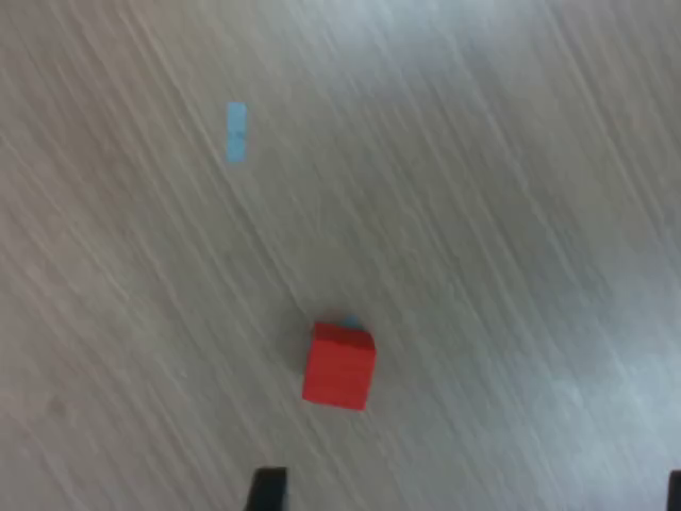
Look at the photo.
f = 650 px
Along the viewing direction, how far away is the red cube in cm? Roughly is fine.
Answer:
24
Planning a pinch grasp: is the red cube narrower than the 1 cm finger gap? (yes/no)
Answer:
no
